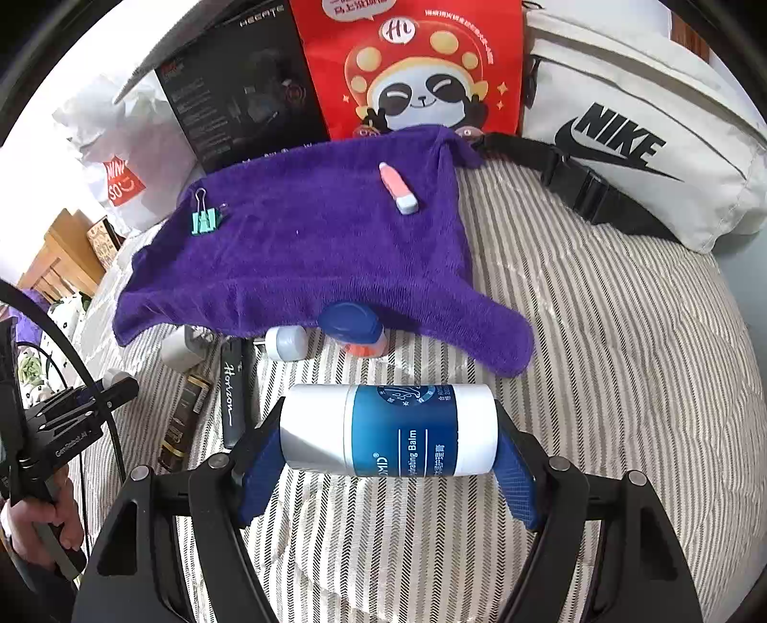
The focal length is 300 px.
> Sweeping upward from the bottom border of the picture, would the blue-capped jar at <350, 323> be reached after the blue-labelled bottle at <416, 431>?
yes
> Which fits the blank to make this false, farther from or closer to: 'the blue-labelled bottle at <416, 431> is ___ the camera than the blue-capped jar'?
farther from
